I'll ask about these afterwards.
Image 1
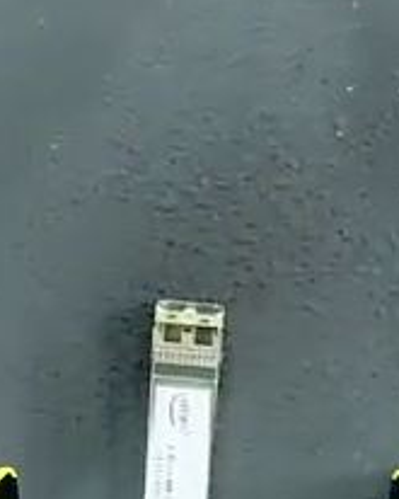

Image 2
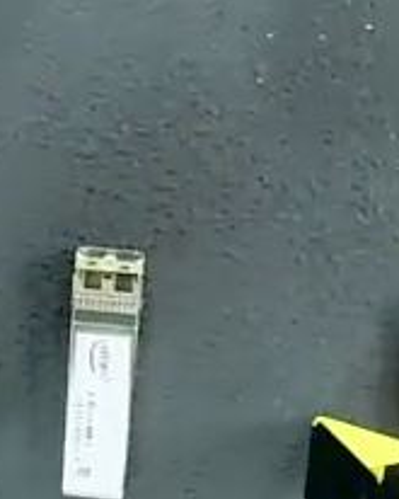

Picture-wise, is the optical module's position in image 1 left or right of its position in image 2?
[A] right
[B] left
[A] right
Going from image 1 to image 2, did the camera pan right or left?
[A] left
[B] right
[B] right
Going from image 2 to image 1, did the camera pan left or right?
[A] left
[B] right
[A] left
